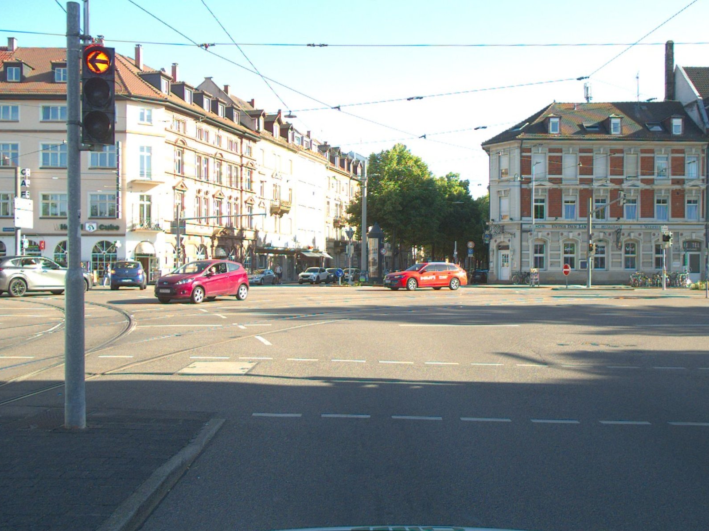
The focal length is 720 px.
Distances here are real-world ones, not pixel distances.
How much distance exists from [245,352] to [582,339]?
686 cm

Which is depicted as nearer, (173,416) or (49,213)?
(173,416)

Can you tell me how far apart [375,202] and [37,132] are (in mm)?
29879

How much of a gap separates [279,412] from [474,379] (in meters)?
3.10

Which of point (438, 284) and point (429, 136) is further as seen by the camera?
point (438, 284)

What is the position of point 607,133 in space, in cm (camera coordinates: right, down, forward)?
(2056, -1022, 5768)

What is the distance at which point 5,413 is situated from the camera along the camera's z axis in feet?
22.4

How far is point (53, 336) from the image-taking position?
14.0 m

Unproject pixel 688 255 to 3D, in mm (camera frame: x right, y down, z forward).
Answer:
(27233, -768, 57801)

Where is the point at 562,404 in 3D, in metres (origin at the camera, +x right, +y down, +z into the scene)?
(2.26, 1.45, 7.77)

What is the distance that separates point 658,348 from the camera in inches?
502

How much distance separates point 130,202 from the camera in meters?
57.5

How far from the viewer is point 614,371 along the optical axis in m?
10.2

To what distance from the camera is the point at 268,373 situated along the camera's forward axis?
933cm

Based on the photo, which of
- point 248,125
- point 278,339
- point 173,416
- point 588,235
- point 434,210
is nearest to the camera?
point 173,416

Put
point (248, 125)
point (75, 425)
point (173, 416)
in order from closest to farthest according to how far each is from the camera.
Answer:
point (75, 425) < point (173, 416) < point (248, 125)

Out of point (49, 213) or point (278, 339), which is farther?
point (49, 213)

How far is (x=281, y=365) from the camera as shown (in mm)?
10009

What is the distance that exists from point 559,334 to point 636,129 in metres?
48.7

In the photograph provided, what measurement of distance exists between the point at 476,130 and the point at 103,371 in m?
16.2

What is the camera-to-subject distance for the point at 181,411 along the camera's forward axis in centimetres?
705

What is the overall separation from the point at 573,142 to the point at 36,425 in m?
56.1

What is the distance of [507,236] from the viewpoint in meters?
58.2
